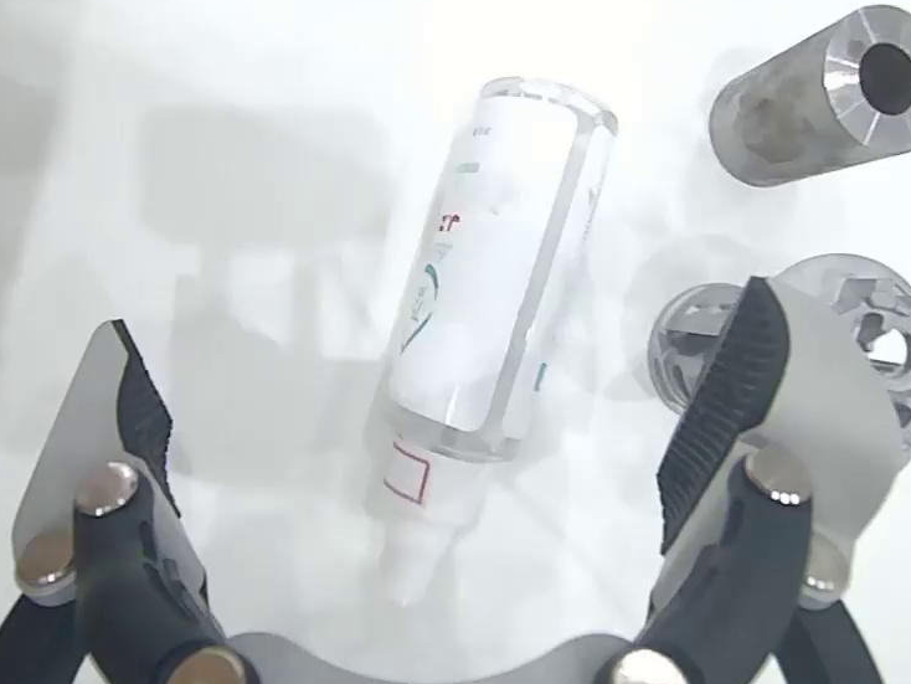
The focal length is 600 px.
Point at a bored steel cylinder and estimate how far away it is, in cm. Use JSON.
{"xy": [823, 108], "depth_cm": 14.5}
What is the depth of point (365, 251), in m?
0.178
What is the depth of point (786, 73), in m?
0.157
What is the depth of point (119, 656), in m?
0.062
